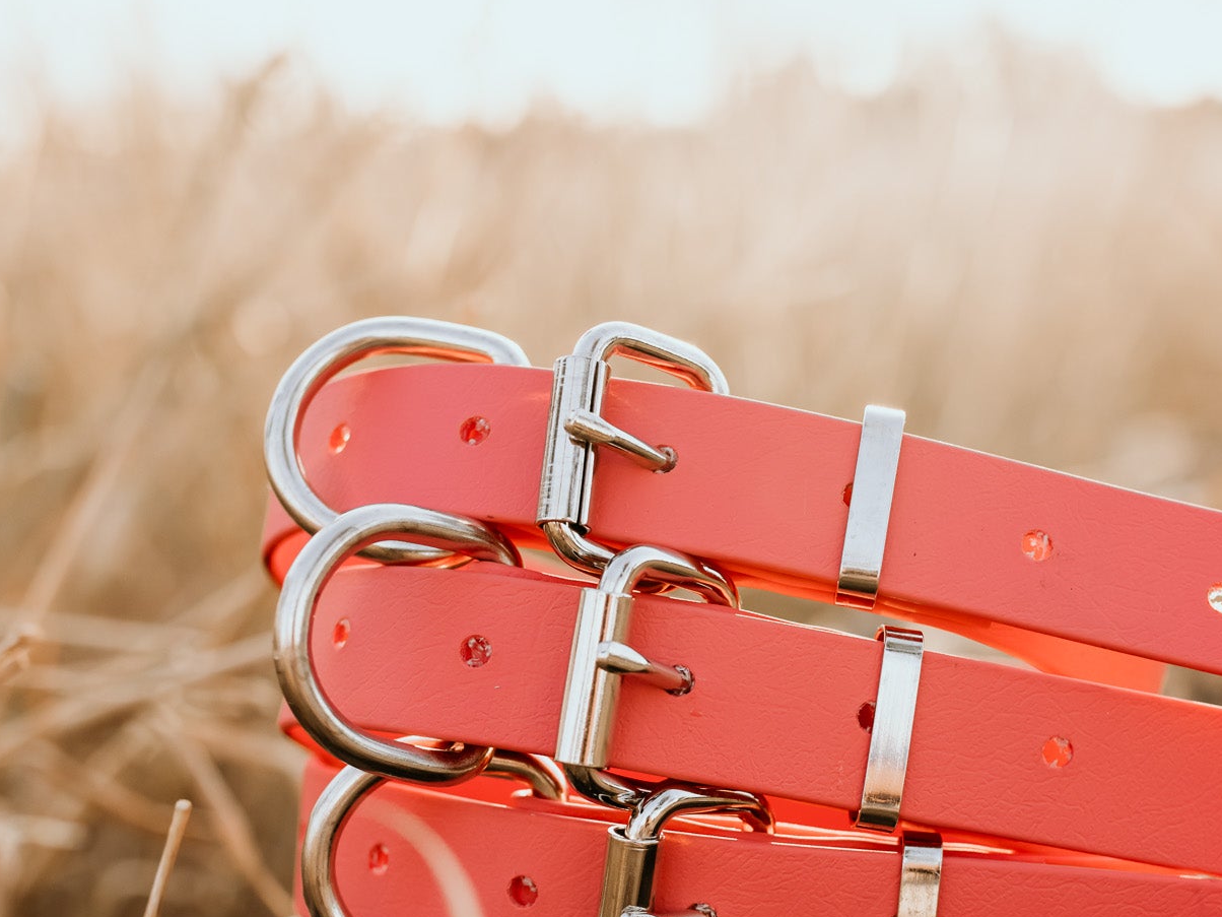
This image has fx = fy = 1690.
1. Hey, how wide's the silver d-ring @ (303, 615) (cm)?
Roughly 3.6 centimetres
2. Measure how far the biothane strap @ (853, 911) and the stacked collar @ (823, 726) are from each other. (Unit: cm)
Roughly 2.7 centimetres
